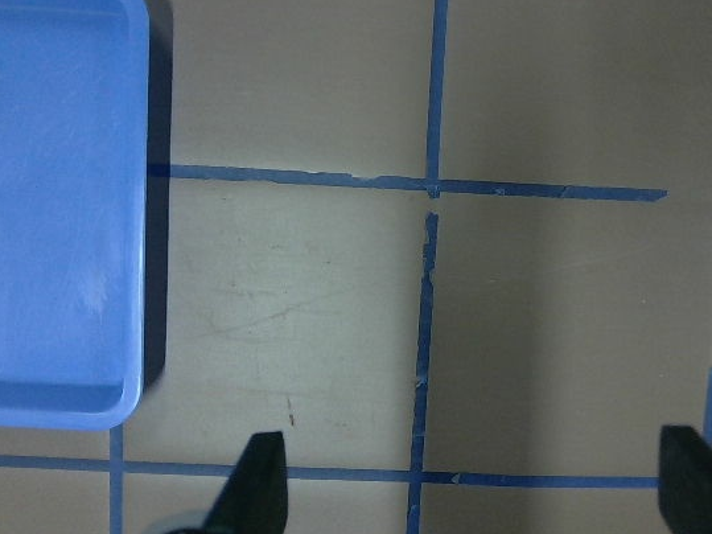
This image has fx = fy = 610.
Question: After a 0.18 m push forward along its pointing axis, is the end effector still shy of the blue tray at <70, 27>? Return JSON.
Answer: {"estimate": true}

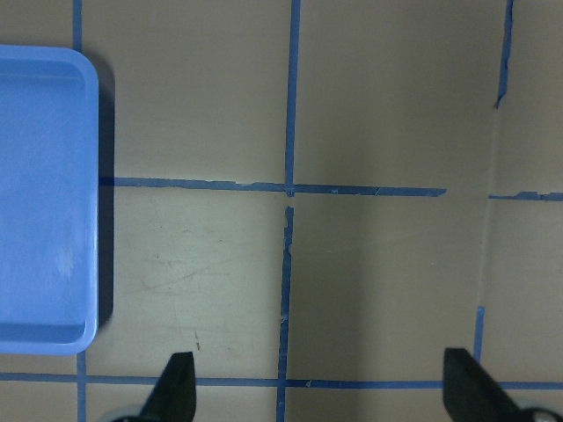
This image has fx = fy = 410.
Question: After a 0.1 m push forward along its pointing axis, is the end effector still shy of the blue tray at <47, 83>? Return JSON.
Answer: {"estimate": true}

